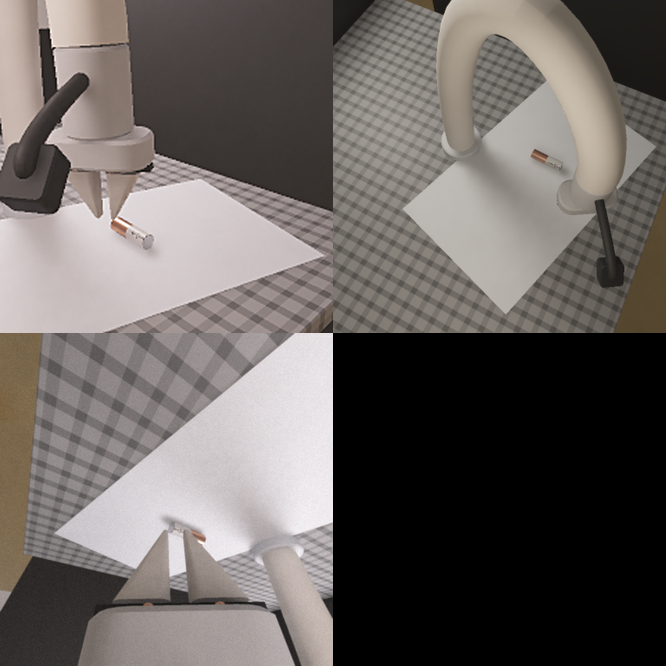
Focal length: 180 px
> What is the direct line distance between pixel (x=149, y=463) and pixel (x=183, y=374) in metres? Tell me briefly.
Straight-line distance, pixel (x=149, y=463) to pixel (x=183, y=374): 0.101 m.
> How far off is the battery near (x=179, y=531) from whoever took this picture in metres? Answer in a sentence.
The battery near (x=179, y=531) has a depth from the camera of 0.298 m.
> Please report the distance between the lens and pixel (x=149, y=463). Use metres. Answer in a sentence.
Pixel (x=149, y=463) appears at a camera distance of 0.225 m.
> Which is further into the scene, pixel (x=38, y=569) or pixel (x=183, y=374)? Answer in a sentence.
Between pixel (x=38, y=569) and pixel (x=183, y=374), the greater distance from the camera belongs to pixel (x=38, y=569).
> What's the distance from my viewpoint to pixel (x=79, y=632) in metres? Answer in a sentence.
From the look of it, pixel (x=79, y=632) is 0.548 m from the camera.
> What distance is there between pixel (x=79, y=632) and the battery near (x=179, y=531) in metres? Answer in a sentence.
The actual distance between pixel (x=79, y=632) and the battery near (x=179, y=531) is close to 0.524 m.
> What depth would a depth sensor at the camera report for pixel (x=157, y=484) in metres? Answer in a sentence.
The range from the camera to pixel (x=157, y=484) is 0.250 m.
